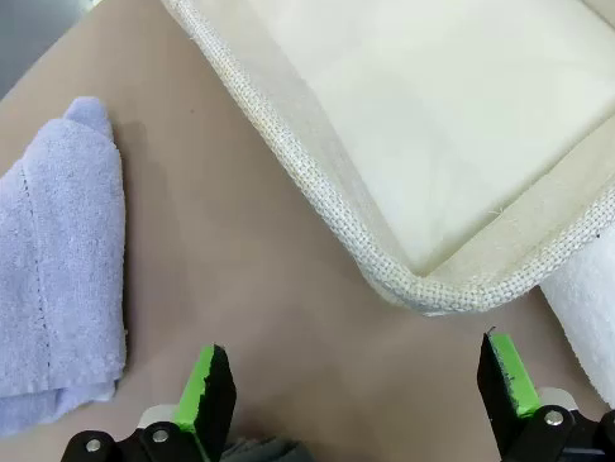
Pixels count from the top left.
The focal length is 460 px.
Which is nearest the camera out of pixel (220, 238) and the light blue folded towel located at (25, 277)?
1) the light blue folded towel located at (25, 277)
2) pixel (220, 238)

1)

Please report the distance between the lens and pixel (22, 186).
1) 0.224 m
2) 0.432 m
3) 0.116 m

1)

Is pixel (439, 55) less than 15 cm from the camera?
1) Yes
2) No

2)

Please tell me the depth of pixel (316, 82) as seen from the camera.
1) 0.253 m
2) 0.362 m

1)

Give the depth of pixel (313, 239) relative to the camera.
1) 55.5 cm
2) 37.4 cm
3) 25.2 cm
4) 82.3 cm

3)

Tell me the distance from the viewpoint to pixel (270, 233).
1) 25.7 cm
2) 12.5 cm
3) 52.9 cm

1)

